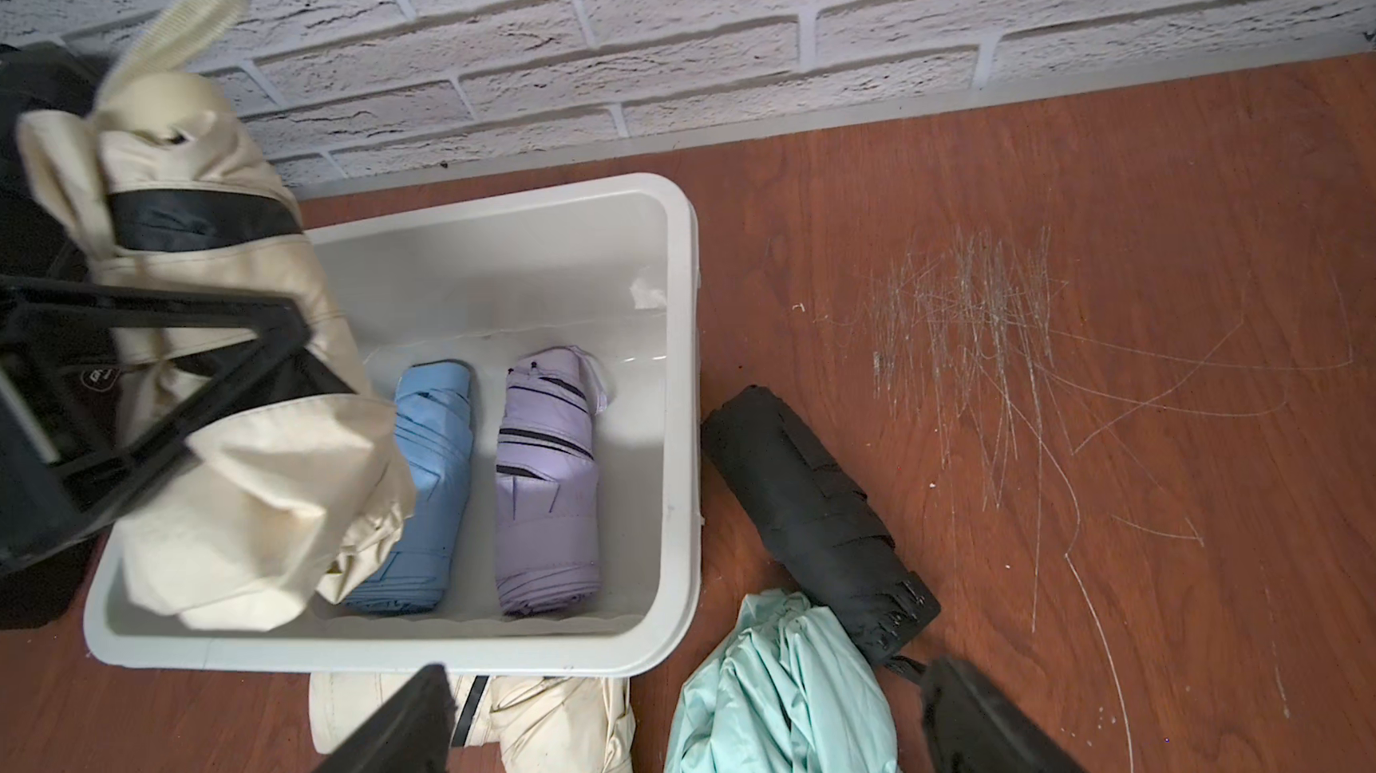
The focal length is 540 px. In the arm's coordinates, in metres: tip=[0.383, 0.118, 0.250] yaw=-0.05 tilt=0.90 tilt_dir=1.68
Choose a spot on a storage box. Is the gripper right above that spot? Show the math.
Storage box: at (485, 280)
Going straight down, the gripper lands at: (770, 666)
Offset right in the image ~ -0.163 m
Offset up in the image ~ 0.200 m
Image right, in the arm's axes = (cos(yaw), sin(yaw)) = (cos(-0.05), sin(-0.05)) = (0.999, -0.050)
Image up, in the arm's axes = (-sin(yaw), cos(yaw)) = (0.050, 0.999)
Move = offset right * image right + offset up * image up = -0.163 * (0.999, -0.050) + 0.200 * (0.050, 0.999) = (-0.153, 0.208) m
Target = tip + move = (0.383, 0.118) + (-0.153, 0.208) = (0.230, 0.326) m
Distance to move = sqrt((-0.153)**2 + 0.208**2) = 0.258 m
Lined up (within 0.02 m)? 0.258 >= 0.02, so no
